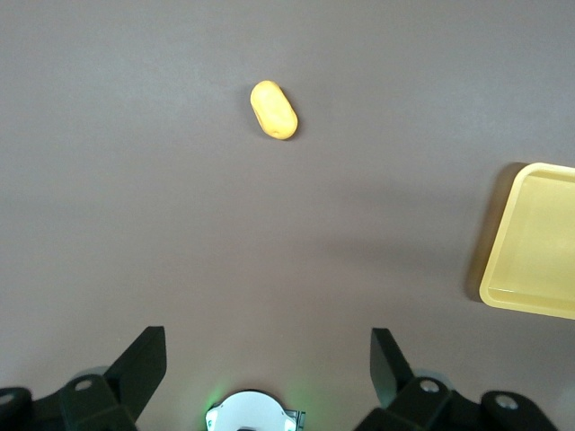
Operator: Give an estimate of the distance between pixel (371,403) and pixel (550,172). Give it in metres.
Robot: 0.544m.
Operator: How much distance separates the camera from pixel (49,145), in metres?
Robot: 0.607m.
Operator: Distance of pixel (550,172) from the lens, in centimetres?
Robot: 57.1cm.
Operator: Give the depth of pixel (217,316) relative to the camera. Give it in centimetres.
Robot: 67.4cm.
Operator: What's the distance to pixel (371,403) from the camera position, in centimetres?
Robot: 70.9cm.
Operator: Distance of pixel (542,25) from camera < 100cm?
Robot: Yes.
